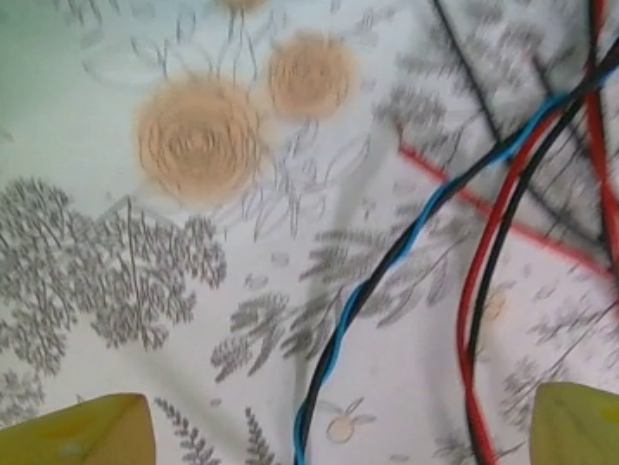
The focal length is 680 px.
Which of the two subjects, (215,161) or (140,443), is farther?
(215,161)

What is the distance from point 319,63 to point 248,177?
46 millimetres

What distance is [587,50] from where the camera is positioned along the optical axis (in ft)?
0.766

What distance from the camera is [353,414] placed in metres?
0.223

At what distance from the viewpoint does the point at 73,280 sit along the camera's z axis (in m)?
0.215

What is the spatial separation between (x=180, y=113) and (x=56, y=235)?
0.181 feet

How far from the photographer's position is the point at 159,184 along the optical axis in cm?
21.9

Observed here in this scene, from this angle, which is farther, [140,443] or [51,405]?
[51,405]

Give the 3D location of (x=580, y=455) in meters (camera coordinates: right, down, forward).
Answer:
(0.031, 0.026, 0.079)

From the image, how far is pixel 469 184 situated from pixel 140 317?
11.6 cm

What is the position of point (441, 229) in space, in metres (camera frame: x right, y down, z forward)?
(0.045, -0.001, 0.227)

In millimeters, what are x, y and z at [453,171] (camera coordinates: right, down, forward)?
(49, -21, 228)

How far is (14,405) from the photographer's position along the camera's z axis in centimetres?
21.3

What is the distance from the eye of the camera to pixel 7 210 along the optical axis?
21.4 cm

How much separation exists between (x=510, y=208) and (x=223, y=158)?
0.318ft

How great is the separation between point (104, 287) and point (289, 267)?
0.193 ft

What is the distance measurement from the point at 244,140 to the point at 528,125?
3.65 inches

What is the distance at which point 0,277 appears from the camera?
8.41 inches

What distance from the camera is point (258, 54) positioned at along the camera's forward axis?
0.223 m

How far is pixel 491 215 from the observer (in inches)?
8.77
